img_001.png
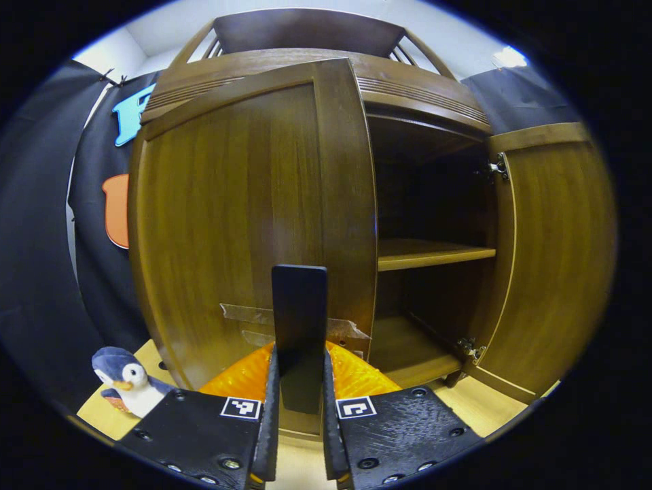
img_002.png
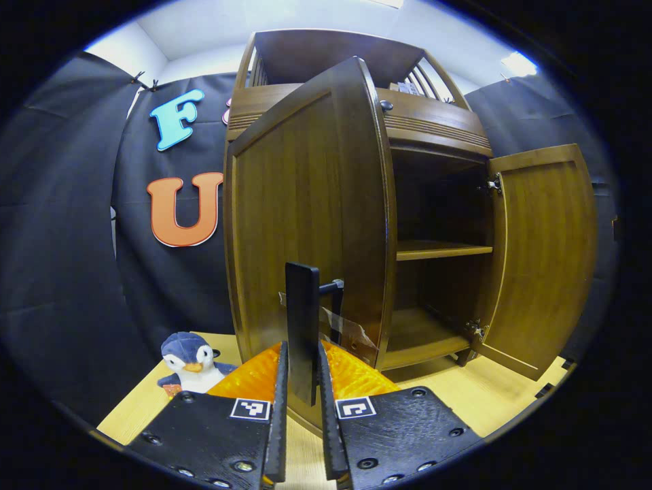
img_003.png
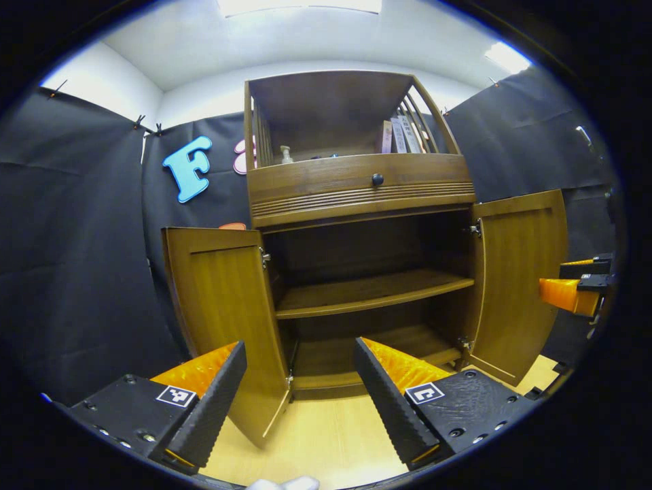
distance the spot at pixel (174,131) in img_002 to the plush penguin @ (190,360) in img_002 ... 0.865 meters
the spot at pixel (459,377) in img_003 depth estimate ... 0.070 meters
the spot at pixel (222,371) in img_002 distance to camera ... 0.332 meters
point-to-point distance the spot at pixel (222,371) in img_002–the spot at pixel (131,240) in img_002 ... 0.638 meters
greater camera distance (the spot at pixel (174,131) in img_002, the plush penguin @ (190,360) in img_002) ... the spot at pixel (174,131) in img_002
